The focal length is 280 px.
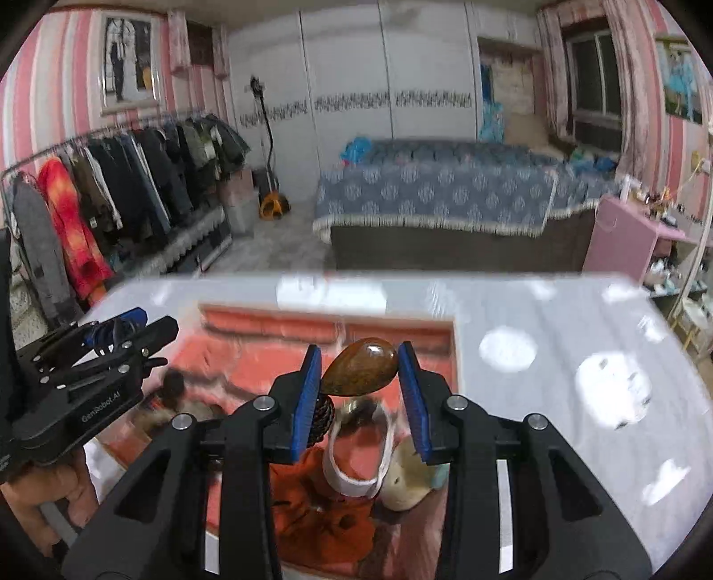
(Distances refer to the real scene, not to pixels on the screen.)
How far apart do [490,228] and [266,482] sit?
1.508 metres

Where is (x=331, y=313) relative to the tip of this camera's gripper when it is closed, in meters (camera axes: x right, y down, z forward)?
(-0.028, -0.004, 0.168)

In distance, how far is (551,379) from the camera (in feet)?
0.687

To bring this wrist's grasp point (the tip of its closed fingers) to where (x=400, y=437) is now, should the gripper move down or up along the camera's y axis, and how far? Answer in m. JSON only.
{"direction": "down", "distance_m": 0.087}

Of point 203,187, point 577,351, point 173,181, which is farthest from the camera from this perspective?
point 203,187

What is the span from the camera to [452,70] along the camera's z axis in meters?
2.315

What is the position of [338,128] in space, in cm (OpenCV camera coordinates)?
(-21.4, -184.6, 289.2)

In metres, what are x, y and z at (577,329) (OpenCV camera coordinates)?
(0.267, 0.055, 0.249)

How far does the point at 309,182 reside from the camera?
3.278 metres

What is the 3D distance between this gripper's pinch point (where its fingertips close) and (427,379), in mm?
48

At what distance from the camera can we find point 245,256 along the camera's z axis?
2240 millimetres

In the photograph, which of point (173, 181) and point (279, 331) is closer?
point (279, 331)

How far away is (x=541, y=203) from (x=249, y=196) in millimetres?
2745

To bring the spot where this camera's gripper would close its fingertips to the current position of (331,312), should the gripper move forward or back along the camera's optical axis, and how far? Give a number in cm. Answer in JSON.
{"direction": "forward", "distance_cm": 16.9}

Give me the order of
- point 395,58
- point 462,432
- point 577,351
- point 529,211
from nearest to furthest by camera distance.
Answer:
1. point 462,432
2. point 577,351
3. point 529,211
4. point 395,58

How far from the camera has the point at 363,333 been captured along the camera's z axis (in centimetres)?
29.4

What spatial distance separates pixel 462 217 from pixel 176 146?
1883 mm

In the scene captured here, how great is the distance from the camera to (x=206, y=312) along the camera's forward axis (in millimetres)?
343

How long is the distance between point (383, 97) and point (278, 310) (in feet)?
10.521

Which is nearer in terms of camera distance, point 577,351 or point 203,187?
point 577,351

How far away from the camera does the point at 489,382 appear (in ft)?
0.747

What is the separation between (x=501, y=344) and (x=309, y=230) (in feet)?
7.996

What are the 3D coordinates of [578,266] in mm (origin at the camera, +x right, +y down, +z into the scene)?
(1456, -118, 1368)

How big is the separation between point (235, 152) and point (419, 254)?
1.841 m

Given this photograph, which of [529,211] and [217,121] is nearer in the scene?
[529,211]

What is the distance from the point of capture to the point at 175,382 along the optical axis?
21.3 cm

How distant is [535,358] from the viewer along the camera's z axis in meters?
0.237
